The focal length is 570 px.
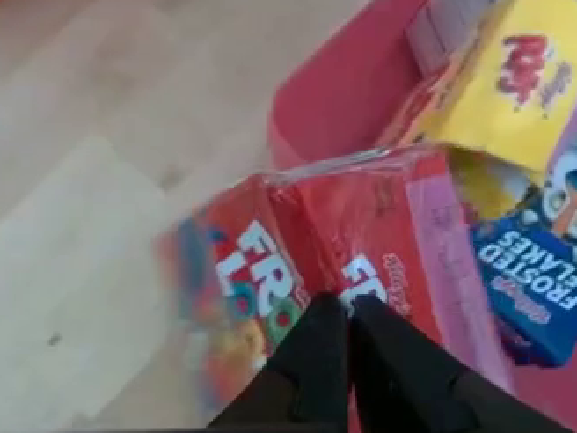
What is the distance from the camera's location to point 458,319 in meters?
0.127

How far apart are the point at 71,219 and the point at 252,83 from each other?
10.8cm

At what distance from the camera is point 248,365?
0.132 meters

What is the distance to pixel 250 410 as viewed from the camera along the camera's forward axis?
6.4cm

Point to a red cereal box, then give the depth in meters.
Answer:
(380, 270), 0.119 meters

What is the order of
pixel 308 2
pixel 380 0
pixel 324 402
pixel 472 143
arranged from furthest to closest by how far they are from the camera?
pixel 308 2 → pixel 380 0 → pixel 472 143 → pixel 324 402

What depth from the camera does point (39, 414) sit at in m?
0.251

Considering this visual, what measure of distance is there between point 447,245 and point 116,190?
0.595 ft

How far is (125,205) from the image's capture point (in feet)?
0.878

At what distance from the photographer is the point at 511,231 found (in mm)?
251

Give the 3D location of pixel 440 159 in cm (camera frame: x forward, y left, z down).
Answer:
(13.3, -3.6, -1.3)

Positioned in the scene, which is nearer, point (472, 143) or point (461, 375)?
point (461, 375)

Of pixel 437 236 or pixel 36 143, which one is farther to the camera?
pixel 36 143

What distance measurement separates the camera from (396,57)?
29.4 centimetres

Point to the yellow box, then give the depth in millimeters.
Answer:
(528,69), 166 millimeters

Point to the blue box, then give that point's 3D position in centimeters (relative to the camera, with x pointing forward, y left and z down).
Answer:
[572,245], at (25.5, -12.9, 1.3)

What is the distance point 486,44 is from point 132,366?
198mm

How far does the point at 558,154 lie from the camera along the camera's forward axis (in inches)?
6.36

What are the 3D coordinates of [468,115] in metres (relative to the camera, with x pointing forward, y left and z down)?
(0.165, -0.053, -0.029)

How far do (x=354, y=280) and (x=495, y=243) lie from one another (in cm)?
15.4
